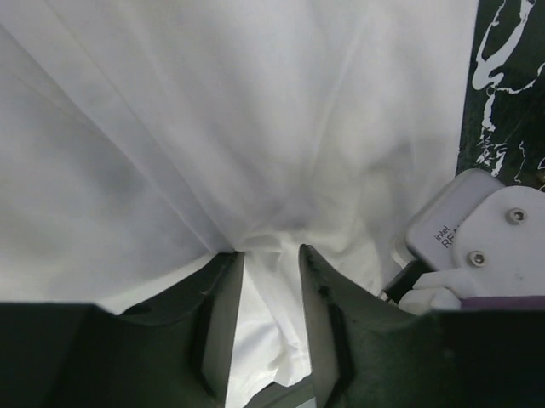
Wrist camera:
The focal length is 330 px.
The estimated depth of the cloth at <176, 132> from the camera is 10 cm.
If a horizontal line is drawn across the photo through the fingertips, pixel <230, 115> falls above it.
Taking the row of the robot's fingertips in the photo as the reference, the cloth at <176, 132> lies above it.
